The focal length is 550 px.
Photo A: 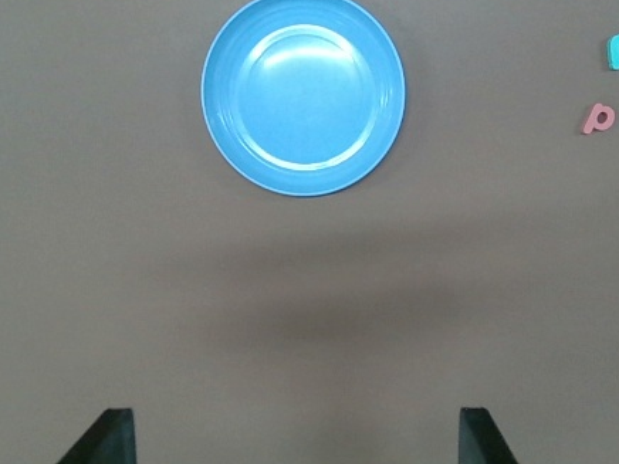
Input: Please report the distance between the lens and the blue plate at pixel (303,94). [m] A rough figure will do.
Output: 0.55 m
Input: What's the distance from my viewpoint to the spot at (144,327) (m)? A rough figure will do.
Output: 0.63 m
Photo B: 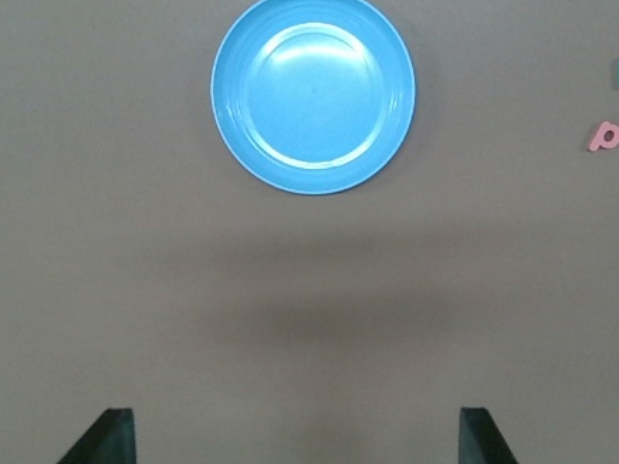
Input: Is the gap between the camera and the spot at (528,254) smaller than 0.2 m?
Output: no
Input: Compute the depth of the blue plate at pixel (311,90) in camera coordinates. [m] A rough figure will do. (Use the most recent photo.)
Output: 0.55 m
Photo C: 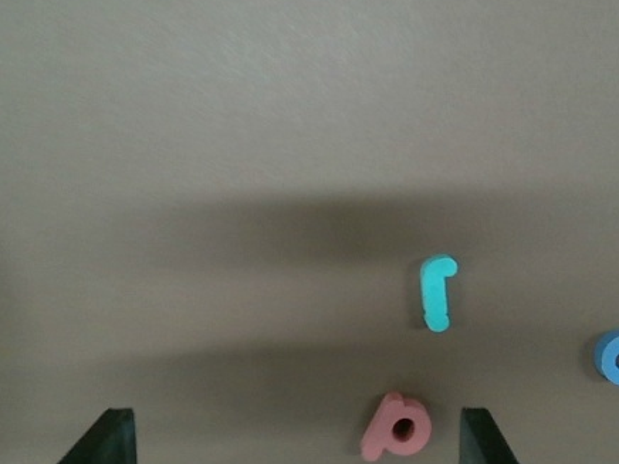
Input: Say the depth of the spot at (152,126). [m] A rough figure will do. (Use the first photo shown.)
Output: 0.57 m
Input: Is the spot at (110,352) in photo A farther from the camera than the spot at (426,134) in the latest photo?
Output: yes
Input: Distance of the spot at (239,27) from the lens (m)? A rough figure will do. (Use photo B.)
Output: 0.52 m
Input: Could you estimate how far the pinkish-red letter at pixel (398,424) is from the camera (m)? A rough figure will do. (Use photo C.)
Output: 0.26 m
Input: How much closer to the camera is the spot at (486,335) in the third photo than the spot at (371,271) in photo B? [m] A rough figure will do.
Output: 0.34 m
